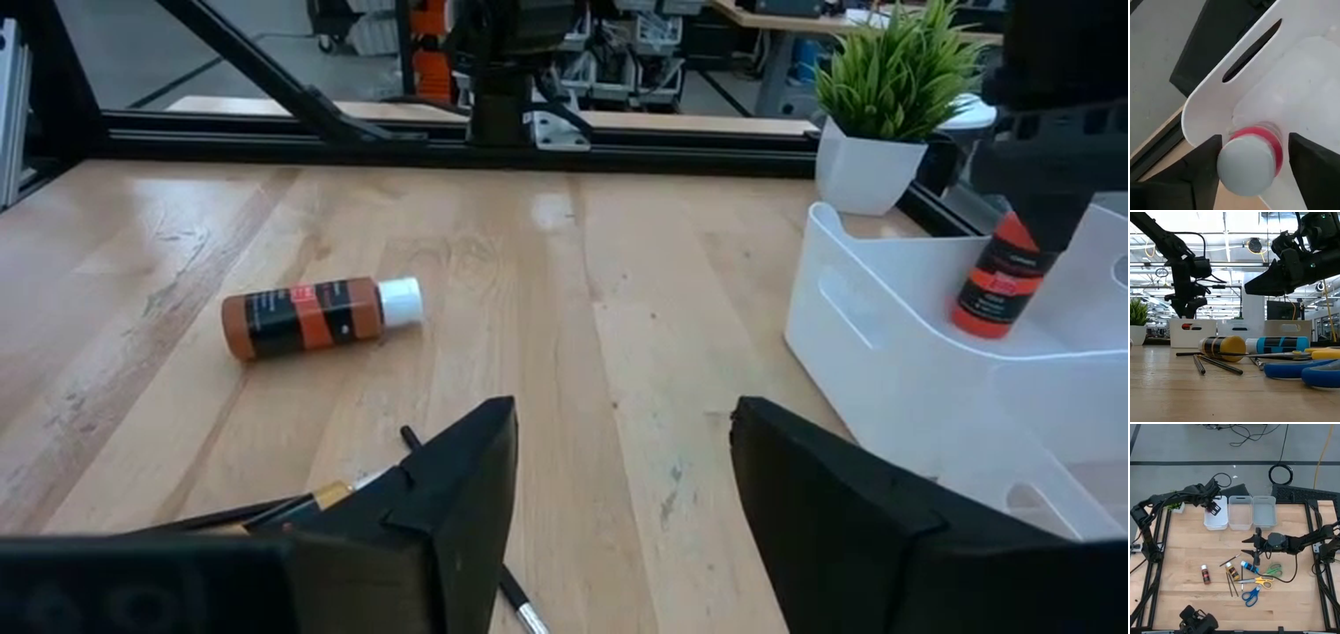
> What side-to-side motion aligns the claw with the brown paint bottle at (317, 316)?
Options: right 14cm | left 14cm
left 14cm
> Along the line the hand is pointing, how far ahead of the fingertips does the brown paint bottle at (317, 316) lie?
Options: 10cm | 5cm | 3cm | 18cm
18cm
